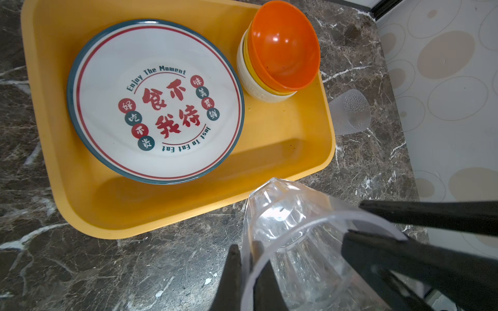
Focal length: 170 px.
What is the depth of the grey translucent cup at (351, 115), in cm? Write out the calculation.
Real size ~ 7.1 cm
Opposite edges: (346, 91), (355, 132)
Size in pixels = sqrt((355 - 346)**2 + (132 - 91)**2) = 42 px
Depth = focal length * real size / size in pixels = 170 * 7.1 / 42 = 28.7 cm
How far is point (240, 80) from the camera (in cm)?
27.1
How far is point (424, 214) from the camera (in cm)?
8.5
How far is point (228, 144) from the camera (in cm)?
24.1
